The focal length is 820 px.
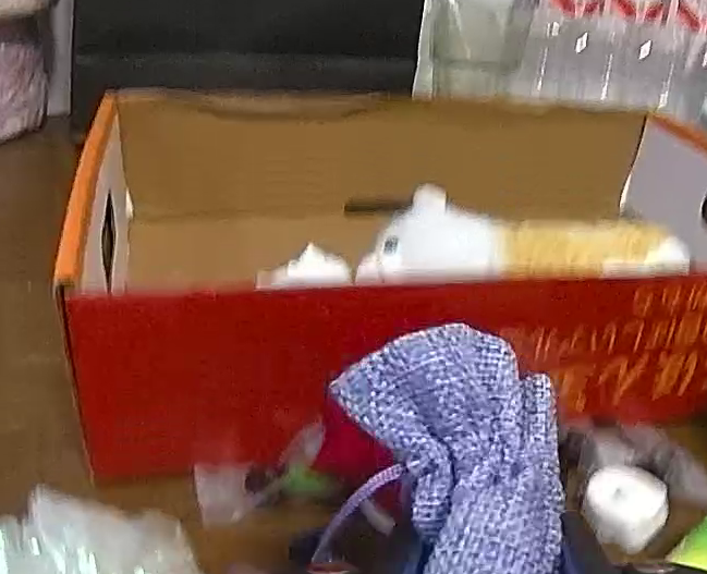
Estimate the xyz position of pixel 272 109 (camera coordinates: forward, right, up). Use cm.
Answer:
(44.0, -4.6, 9.7)

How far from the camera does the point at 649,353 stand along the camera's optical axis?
27.9 centimetres

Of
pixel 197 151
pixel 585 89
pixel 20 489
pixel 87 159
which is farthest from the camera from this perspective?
pixel 585 89

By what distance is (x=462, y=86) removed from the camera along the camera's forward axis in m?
0.67

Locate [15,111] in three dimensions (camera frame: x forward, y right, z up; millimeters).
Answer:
(581, -264, 135)

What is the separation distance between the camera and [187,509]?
248 millimetres

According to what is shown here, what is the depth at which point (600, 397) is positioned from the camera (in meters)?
0.28

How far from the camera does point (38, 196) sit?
1.585ft

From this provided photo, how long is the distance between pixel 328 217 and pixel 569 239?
0.19 metres

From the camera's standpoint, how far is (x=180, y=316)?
23.1cm

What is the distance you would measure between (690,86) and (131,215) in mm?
545

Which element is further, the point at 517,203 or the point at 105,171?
the point at 517,203

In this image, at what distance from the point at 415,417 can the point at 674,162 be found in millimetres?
387

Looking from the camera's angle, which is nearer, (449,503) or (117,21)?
(449,503)

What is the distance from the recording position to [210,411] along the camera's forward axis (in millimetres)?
249

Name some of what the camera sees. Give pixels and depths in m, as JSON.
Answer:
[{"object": "purple drawstring pouch", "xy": [483, 475], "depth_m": 0.126}]

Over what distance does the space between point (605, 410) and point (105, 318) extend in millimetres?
179

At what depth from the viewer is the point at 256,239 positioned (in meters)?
0.44
